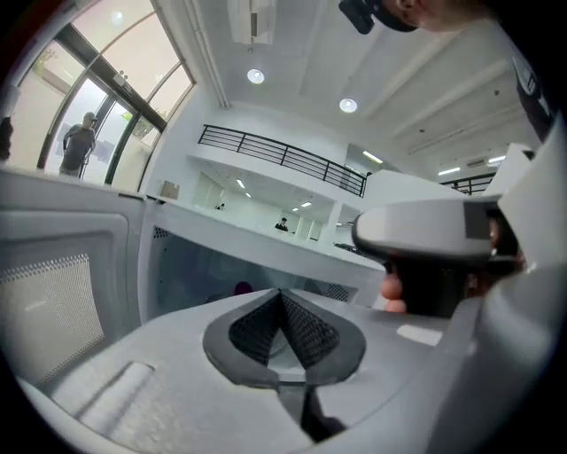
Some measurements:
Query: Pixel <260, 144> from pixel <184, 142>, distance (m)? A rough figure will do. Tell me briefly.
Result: Measured point to point, pixel <260, 144> and pixel <184, 142> are 2.6 m apart.
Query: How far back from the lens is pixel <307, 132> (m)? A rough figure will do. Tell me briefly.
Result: Relative to the camera, pixel <307, 132> sits at a depth of 4.3 m.
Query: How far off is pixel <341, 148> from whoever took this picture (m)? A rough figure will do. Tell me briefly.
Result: The z-distance from the camera to pixel <341, 148> is 4.4 m.
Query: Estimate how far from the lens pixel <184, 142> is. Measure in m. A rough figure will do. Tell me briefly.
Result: Pixel <184, 142> has a depth from the camera of 3.4 m.
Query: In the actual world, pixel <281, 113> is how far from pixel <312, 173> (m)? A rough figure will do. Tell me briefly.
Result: The distance from pixel <281, 113> to pixel <312, 173> is 2.7 m.
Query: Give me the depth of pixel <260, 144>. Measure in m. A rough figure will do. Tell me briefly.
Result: From the viewpoint of this photo, pixel <260, 144> is 4.2 m away.
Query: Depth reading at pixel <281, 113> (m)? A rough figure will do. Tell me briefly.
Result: The camera sees pixel <281, 113> at a depth of 4.2 m.
